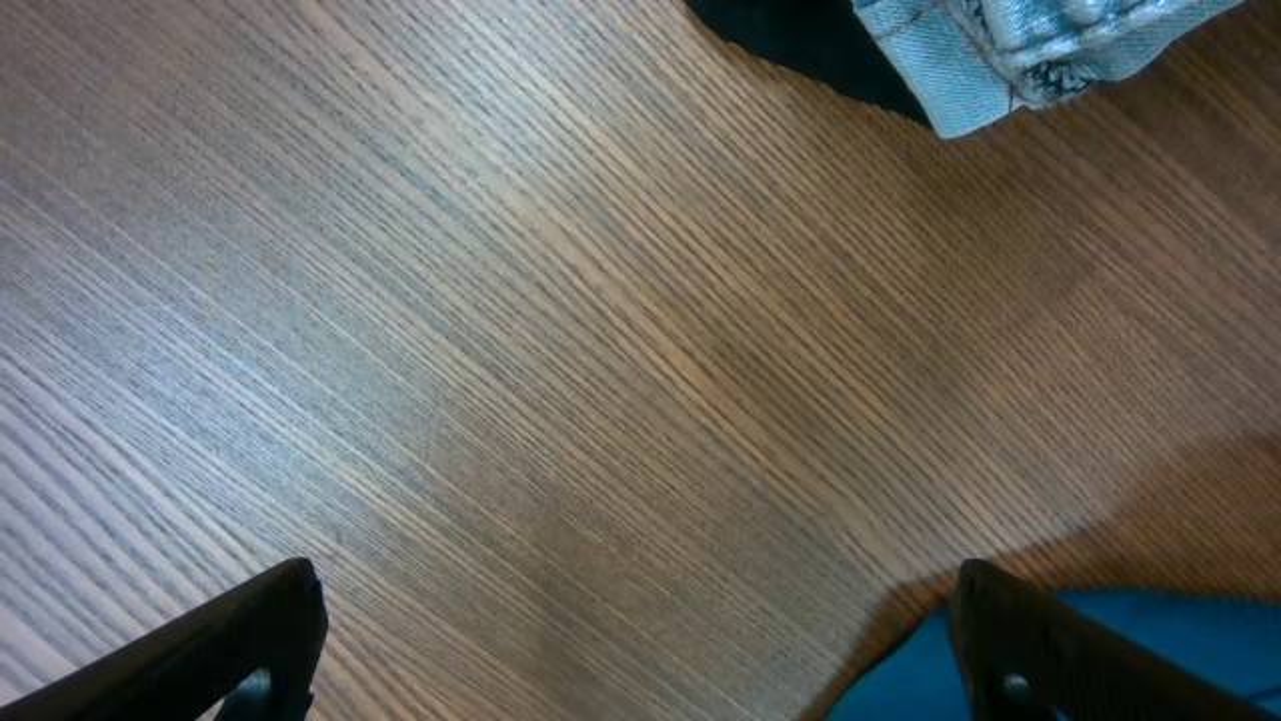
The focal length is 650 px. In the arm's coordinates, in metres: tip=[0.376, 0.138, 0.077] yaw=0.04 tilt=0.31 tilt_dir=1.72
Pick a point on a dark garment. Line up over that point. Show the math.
Dark garment: pixel (803, 33)
Where the gripper would land: (649, 437)
Gap right in the image ≈ 0.035 m
Gap up in the image ≈ 0.103 m
Image right, in the arm's axes = (cos(yaw), sin(yaw)) = (cos(0.04), sin(0.04)) = (0.999, 0.040)
Image up, in the arm's axes = (-sin(yaw), cos(yaw)) = (-0.040, 0.999)
Move = gap right * image right + gap up * image up = 0.035 * (0.999, 0.040) + 0.103 * (-0.040, 0.999) = (0.031, 0.104) m
Target = tip + move = (0.376, 0.138) + (0.031, 0.104) = (0.407, 0.242) m
Length of the move = sqrt(0.031^2 + 0.104^2) = 0.109 m
Lined up already (within 0.02 m)? 0.109 >= 0.02, so no
